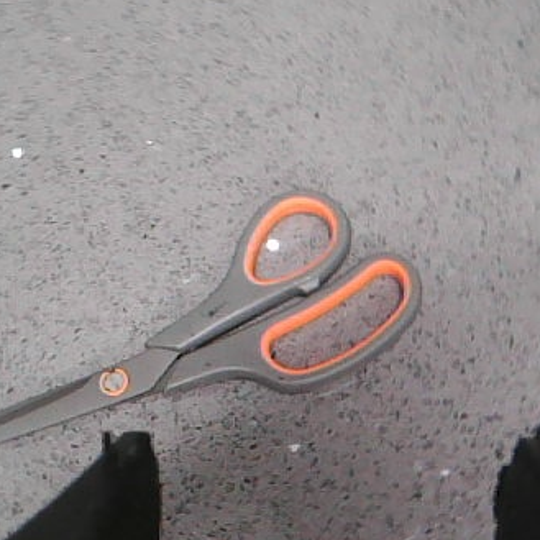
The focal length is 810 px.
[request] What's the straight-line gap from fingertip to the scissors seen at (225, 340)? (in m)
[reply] ~0.191 m
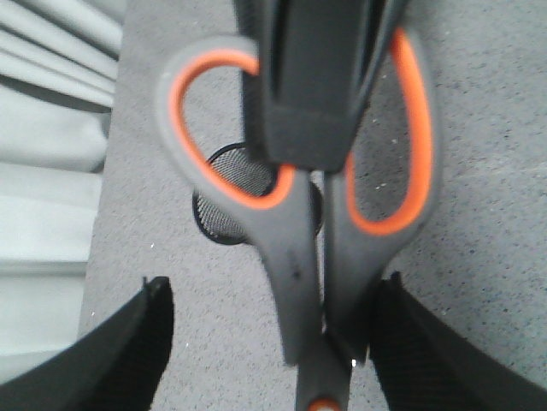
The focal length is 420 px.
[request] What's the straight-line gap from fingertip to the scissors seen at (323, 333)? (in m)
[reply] ~0.015 m
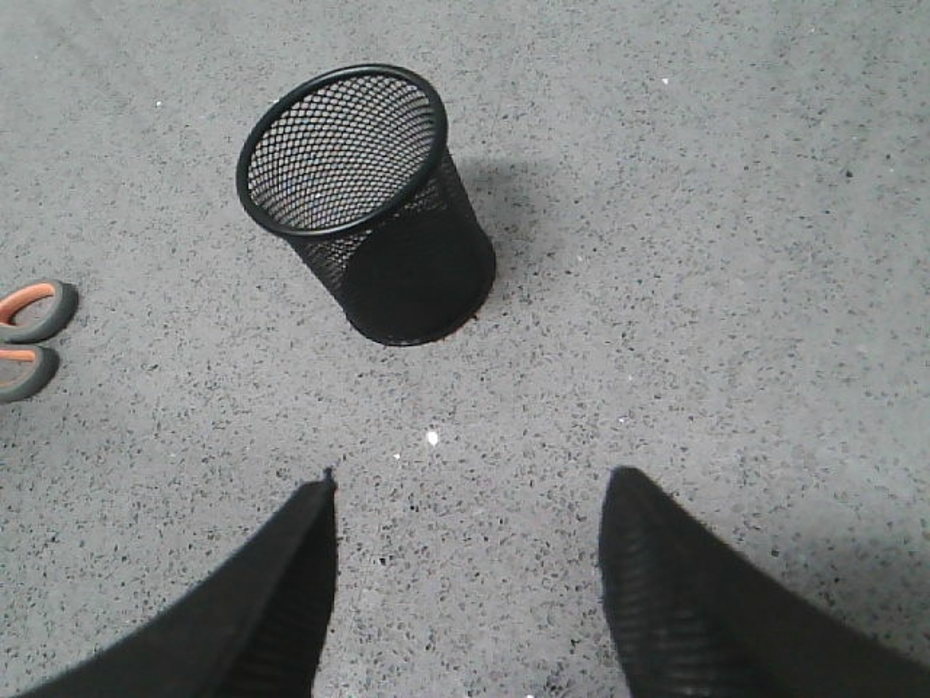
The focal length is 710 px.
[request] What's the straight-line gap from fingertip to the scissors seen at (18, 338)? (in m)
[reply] ~0.396 m
